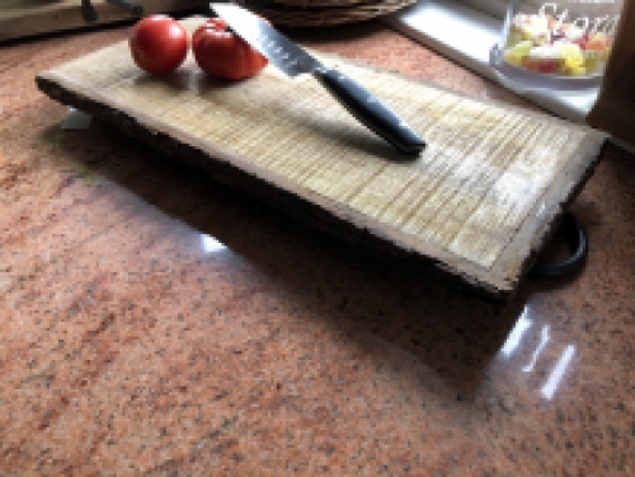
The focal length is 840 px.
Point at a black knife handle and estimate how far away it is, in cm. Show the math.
Position in the image: (371, 111)
Edges: (318, 69), (421, 150)
Apparent span = √((421 − 318)² + (150 − 69)²) = 131 px
Real span ≈ 11.2 cm
Distance = focal length × real span ÷ apparent span = 840 × 11.2 ÷ 131 = 71.8 cm
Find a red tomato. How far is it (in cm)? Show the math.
Position in the image: (225, 52)
Edges: (194, 33), (257, 71)
Apparent span = √((257 − 194)² + (71 − 33)²) = 74 px
Real span ≈ 7.0 cm
Distance = focal length × real span ÷ apparent span = 840 × 7.0 ÷ 74 = 79.5 cm
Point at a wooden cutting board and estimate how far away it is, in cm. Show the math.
Position in the image: (353, 167)
Edges: (37, 79), (563, 205)
Apparent span = √((563 − 37)² + (205 − 79)²) = 541 px
Real span ≈ 46.1 cm
Distance = focal length × real span ÷ apparent span = 840 × 46.1 ÷ 541 = 71.6 cm
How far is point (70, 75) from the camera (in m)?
0.832
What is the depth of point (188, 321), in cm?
65.6
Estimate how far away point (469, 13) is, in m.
1.058
